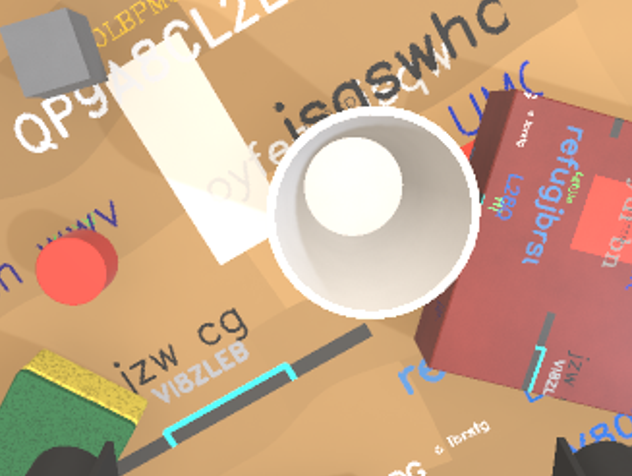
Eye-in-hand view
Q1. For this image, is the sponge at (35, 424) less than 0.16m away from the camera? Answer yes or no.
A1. no

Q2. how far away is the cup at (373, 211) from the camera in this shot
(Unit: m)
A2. 0.346m

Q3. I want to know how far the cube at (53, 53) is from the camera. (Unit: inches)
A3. 11.9in

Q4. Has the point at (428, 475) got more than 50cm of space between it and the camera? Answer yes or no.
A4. no

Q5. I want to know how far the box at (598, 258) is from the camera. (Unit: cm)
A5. 31.3cm

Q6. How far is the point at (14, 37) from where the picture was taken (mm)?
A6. 301mm

